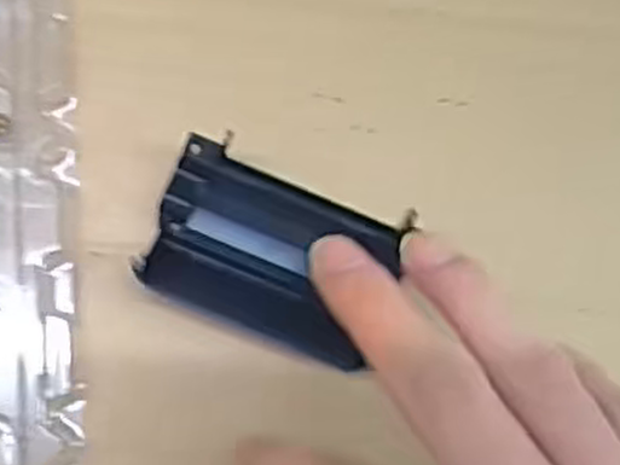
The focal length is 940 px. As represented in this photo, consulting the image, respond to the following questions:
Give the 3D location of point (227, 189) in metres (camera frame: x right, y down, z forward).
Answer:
(-0.024, -0.012, 0.267)

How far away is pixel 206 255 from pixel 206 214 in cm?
1.2

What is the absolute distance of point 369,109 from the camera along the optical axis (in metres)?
0.287

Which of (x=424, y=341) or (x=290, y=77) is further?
(x=290, y=77)

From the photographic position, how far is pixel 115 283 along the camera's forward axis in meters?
0.268

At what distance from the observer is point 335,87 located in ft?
0.946

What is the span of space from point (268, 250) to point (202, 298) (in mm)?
24

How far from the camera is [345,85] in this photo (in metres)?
0.289

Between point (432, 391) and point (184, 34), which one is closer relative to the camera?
point (432, 391)

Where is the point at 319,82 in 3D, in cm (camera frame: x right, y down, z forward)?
(0.3, -4.6, 28.8)

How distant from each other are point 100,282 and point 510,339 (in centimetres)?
11.9

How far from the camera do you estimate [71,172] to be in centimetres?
27.0

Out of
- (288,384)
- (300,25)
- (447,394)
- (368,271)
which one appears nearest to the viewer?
(447,394)

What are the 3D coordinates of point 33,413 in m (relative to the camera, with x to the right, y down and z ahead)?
(-0.072, 0.047, 0.242)

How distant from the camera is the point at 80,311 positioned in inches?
10.45

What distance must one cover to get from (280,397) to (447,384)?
0.070 m

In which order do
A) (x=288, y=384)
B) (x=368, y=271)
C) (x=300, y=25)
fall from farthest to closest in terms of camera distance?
(x=300, y=25)
(x=288, y=384)
(x=368, y=271)

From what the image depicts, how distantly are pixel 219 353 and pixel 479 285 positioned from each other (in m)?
0.080

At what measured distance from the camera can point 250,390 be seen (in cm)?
26.5

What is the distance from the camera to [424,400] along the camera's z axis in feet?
0.676

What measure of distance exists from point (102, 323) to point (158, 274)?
2.1 centimetres

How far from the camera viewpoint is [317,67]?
29.0 cm

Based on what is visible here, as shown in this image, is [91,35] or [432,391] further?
[91,35]
